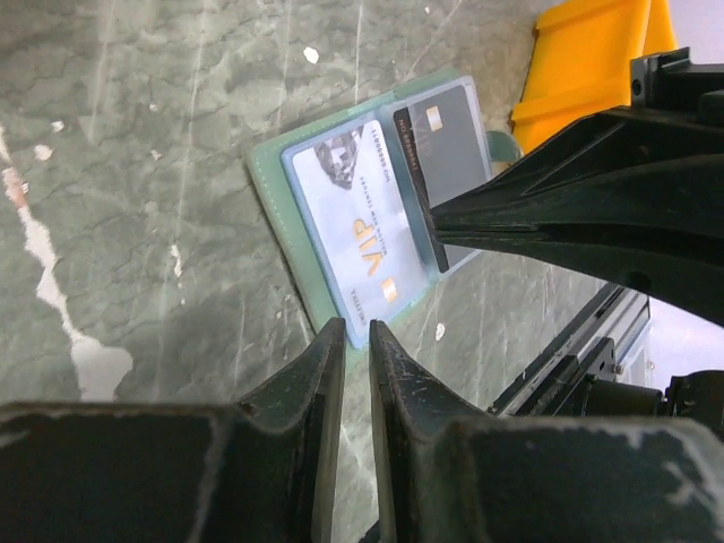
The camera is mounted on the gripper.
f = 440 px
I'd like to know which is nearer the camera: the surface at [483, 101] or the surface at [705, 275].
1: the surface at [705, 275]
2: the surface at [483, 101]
1
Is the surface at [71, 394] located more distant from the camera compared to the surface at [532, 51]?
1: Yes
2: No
2
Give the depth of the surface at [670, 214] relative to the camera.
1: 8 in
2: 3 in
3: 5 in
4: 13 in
3
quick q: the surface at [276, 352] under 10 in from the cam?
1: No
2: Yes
2
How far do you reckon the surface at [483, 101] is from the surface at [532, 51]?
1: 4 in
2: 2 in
1
